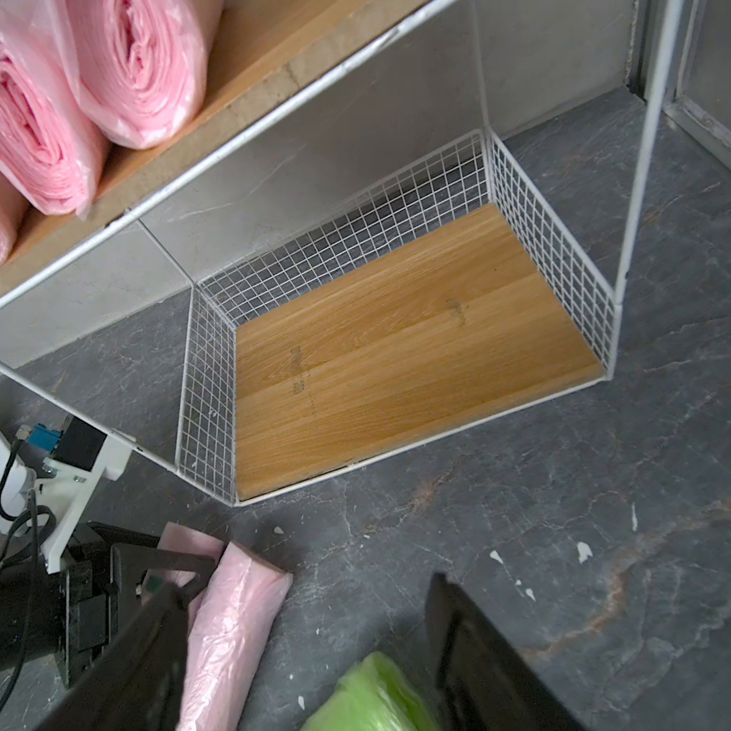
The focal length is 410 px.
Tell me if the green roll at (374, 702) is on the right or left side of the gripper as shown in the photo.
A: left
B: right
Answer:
B: right
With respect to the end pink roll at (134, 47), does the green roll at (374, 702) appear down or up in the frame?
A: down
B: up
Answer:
A: down
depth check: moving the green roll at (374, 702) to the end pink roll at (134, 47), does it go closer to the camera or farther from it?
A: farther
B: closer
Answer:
B: closer
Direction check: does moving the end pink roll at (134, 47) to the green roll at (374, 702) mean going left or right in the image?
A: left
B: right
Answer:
B: right
